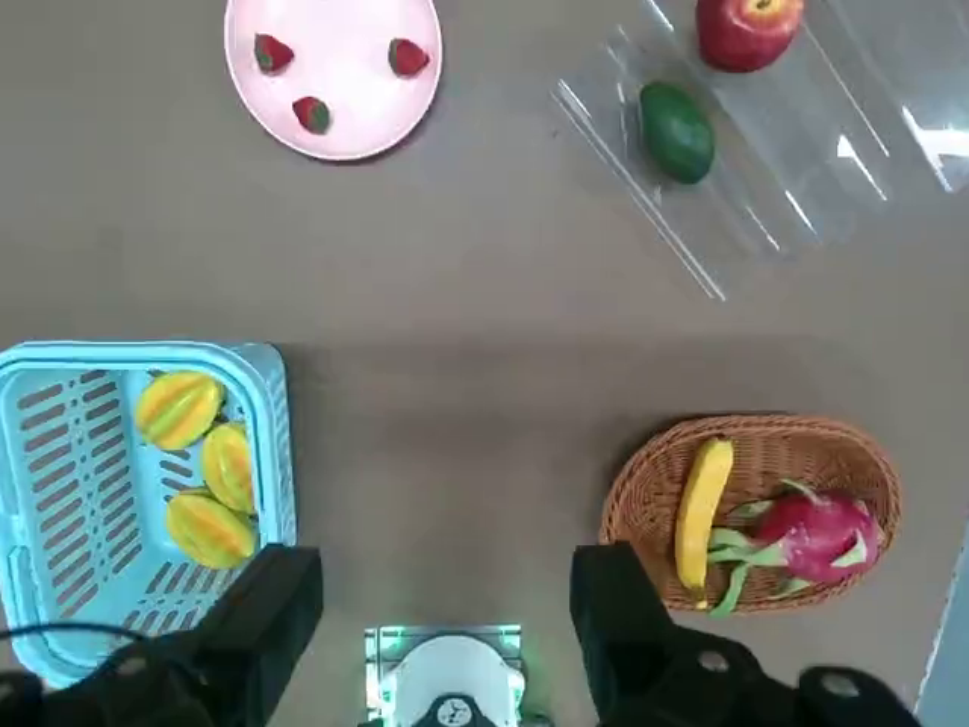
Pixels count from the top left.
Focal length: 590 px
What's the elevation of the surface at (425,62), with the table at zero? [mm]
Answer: 18
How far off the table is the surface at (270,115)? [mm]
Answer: 18
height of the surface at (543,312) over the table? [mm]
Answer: 0
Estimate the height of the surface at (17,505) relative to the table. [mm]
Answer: 166
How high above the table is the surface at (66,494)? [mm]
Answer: 117
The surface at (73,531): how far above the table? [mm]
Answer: 117
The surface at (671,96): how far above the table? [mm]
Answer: 74
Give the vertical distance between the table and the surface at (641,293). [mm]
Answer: 0
